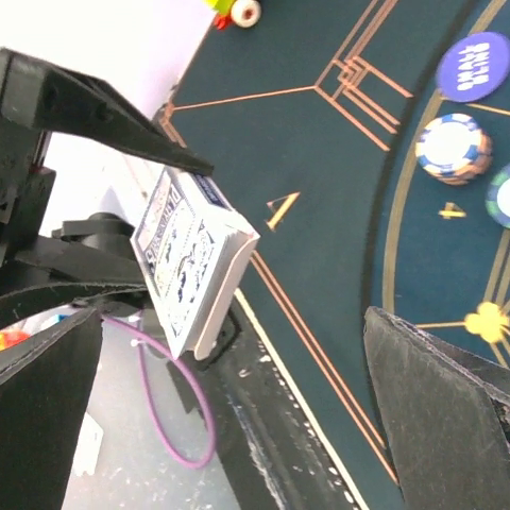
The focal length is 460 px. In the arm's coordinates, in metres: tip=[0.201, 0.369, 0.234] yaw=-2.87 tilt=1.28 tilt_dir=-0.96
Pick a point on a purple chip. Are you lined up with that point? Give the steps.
Purple chip: at (477, 61)
Going straight down, the gripper lands at: (484, 375)
Error right in the image: about 0.037 m
Error up in the image: about 0.203 m
Image right, in the arm's axes = (cos(yaw), sin(yaw)) = (cos(-2.87), sin(-2.87)) = (-0.963, -0.268)
Image up, in the arm's axes = (-sin(yaw), cos(yaw)) = (0.268, -0.963)
Move = error right * image right + error up * image up = 0.037 * (-0.963, -0.268) + 0.203 * (0.268, -0.963) = (0.019, -0.205) m
Target = tip + move = (0.201, 0.369) + (0.019, -0.205) = (0.220, 0.164) m
Length of the move = sqrt(0.019^2 + (-0.205)^2) = 0.206 m
Lined up (within 0.02 m)? 0.206 >= 0.02, so no
